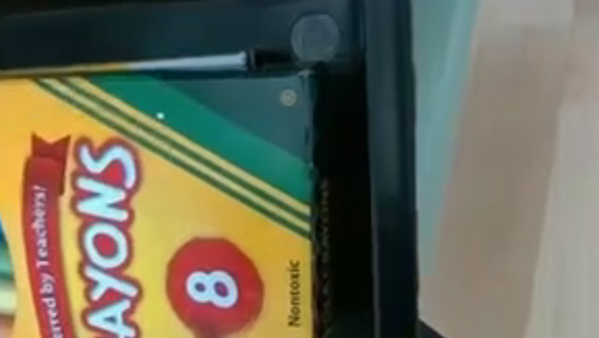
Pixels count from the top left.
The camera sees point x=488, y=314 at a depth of thirty-one centimetres.
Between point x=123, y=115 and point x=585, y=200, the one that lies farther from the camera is point x=585, y=200.
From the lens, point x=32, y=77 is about sixteen centimetres away.
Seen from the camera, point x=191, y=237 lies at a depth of fifteen centimetres.
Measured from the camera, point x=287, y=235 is fourteen centimetres away.
